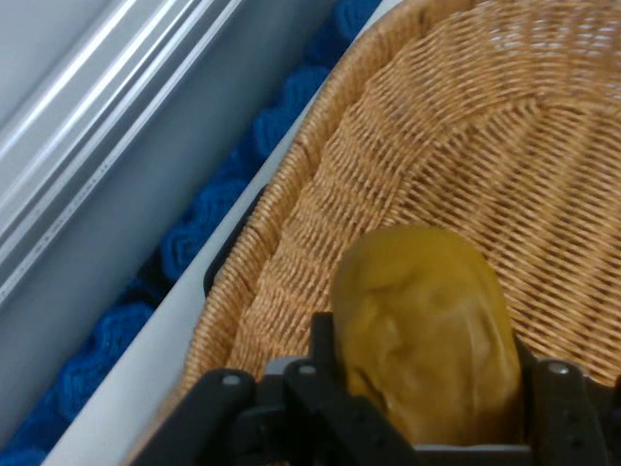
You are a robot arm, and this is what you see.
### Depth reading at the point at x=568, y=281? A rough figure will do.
About 317 mm.

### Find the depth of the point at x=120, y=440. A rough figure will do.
The camera is 334 mm from the point at x=120, y=440.

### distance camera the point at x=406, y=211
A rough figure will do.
Looks like 340 mm.

